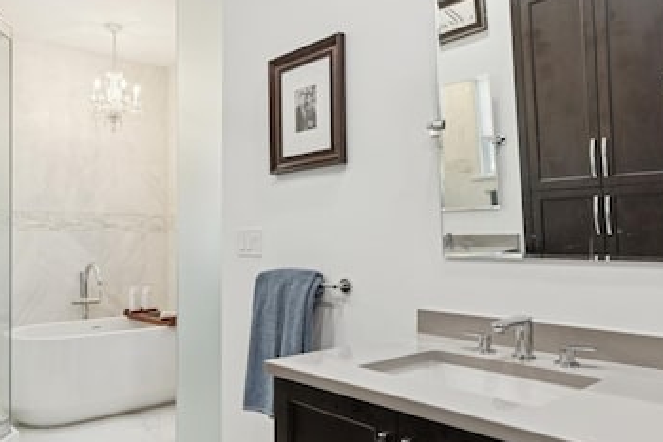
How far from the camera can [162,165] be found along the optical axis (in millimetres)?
5147

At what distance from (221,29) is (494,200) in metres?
1.76

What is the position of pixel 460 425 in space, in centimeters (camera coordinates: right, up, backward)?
(24, -39, -114)

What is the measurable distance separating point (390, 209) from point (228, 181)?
101cm

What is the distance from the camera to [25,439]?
10.9 feet

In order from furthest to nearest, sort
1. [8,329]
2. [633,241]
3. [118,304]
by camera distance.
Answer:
[118,304] → [8,329] → [633,241]

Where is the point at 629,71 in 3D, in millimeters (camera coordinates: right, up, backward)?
(701, 354, -1511)

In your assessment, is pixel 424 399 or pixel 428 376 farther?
pixel 428 376

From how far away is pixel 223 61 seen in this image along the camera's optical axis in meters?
2.83

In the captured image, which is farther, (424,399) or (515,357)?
(515,357)

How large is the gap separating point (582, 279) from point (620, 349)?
193 mm

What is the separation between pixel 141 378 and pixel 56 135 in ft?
6.77

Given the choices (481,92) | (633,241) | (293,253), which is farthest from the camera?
(293,253)

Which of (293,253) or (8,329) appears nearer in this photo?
(293,253)

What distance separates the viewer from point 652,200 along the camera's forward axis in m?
1.48

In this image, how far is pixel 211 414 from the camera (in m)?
2.91

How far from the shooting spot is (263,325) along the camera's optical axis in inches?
92.6

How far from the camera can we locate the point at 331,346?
227cm

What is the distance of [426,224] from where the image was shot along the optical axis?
6.36ft

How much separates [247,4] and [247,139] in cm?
61

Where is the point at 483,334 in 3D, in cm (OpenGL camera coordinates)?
(43, -33, -173)

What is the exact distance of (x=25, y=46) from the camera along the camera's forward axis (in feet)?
14.3

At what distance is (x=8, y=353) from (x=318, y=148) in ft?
8.26
